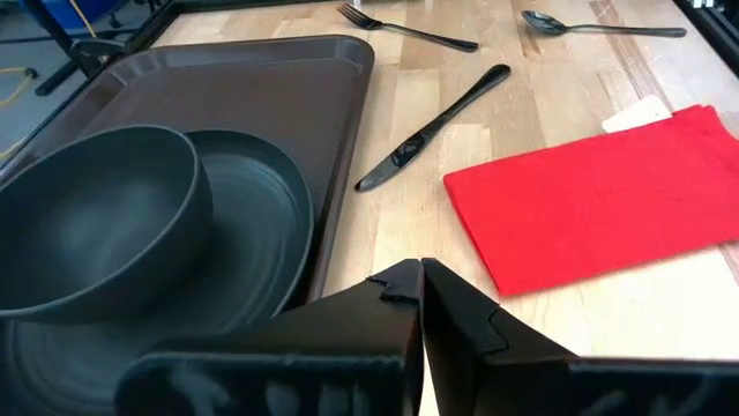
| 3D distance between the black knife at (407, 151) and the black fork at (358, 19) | 0.282 meters |
